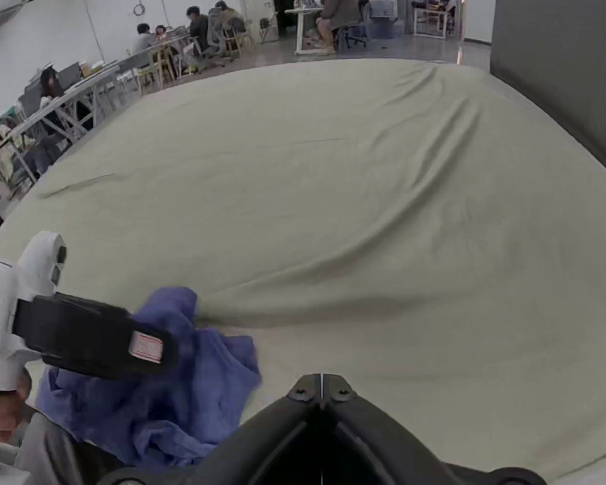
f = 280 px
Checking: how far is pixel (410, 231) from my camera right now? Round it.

0.34 m

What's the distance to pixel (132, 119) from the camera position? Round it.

0.98 m

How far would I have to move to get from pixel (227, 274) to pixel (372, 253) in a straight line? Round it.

0.18 m

